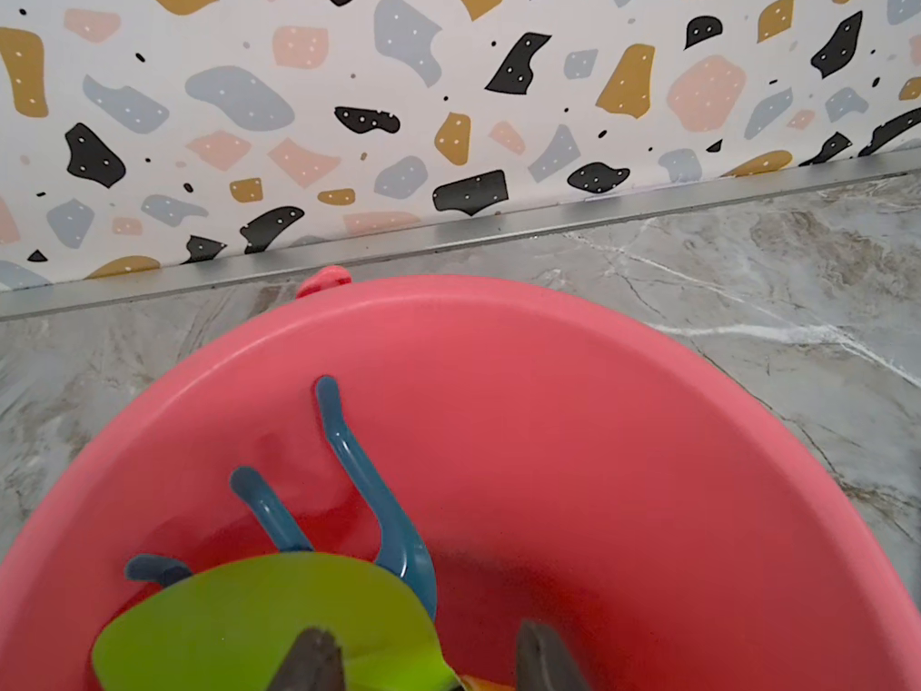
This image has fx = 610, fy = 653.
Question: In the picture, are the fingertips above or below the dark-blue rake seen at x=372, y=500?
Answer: below

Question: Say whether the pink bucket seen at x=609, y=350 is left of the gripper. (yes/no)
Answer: no

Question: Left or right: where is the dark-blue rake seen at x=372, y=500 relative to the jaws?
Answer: left

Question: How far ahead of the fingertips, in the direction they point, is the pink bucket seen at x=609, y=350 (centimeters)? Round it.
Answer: 9

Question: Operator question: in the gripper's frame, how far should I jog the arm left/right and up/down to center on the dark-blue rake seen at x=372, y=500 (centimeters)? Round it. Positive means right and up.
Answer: (-2, -6)

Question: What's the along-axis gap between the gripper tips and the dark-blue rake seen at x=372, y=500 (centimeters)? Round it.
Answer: 9

